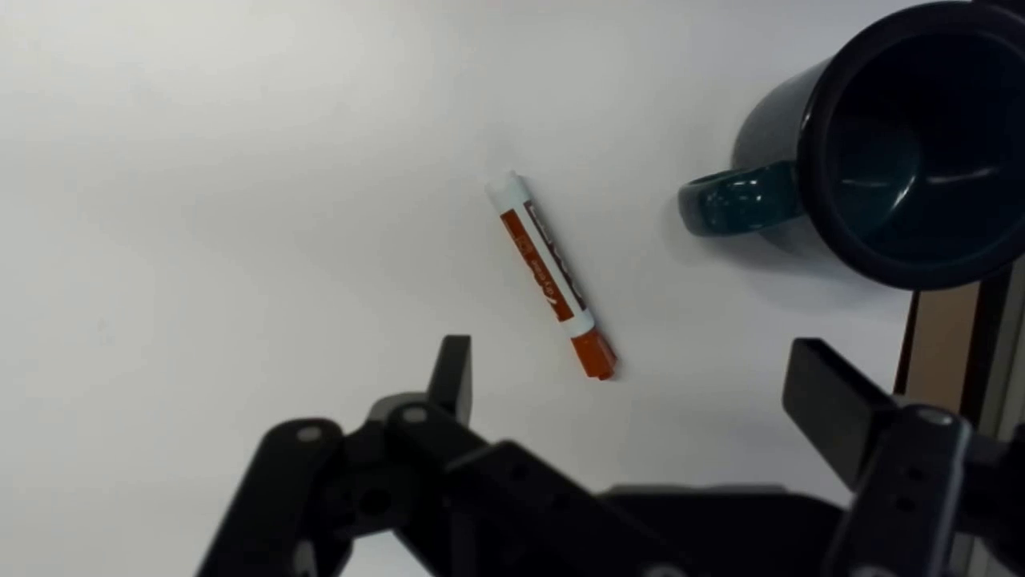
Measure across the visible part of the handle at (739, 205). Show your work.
Actual span ≈ 2.6 cm
Edges: (733, 169), (745, 232)
Apparent span = sqrt((745 - 733)^2 + (232 - 169)^2) = 64 px
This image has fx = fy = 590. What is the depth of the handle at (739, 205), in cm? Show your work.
Depth = focal length * actual span / apparent span = 590 * 2.6 / 64 = 24.0 cm
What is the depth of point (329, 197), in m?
0.320
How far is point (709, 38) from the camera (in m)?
0.299
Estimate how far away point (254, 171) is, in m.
0.319
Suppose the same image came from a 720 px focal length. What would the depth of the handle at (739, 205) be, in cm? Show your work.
Depth = focal length * actual span / apparent span = 720 * 2.6 / 64 = 29.2 cm
